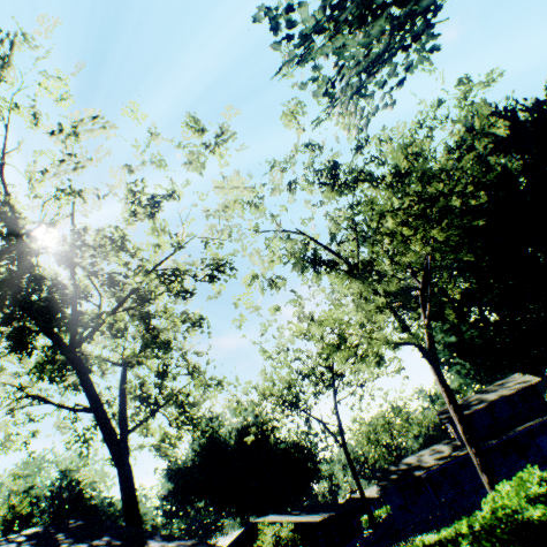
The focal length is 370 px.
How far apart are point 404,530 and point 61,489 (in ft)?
236

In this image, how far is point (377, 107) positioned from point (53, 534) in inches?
553

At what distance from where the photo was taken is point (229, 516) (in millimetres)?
60850

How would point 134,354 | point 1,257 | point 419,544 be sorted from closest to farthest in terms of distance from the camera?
point 419,544 → point 1,257 → point 134,354

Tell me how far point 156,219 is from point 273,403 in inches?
1942

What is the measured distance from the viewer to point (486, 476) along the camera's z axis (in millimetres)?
16605

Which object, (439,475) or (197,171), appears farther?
(439,475)

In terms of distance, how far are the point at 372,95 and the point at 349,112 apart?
19.9ft

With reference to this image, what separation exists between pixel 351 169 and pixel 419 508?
37.0 meters

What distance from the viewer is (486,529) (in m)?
5.89

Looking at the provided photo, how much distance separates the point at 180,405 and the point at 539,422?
3376 cm

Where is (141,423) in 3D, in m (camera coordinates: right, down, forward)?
(-5.77, 6.67, 16.81)

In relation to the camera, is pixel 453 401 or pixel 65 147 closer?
pixel 65 147

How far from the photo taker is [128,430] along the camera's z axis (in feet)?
53.7

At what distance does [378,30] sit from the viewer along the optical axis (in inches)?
271

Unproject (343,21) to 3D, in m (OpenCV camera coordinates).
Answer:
(1.24, -4.34, 6.39)

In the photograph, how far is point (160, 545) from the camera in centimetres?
734

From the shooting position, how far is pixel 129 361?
68.7 ft

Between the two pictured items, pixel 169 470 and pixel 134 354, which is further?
pixel 169 470

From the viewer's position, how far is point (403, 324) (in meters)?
20.2

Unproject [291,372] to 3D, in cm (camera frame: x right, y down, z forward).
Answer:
(290, 1469, 5387)

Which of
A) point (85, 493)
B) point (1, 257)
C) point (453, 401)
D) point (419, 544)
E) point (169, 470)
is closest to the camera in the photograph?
point (419, 544)

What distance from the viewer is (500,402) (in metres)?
38.2
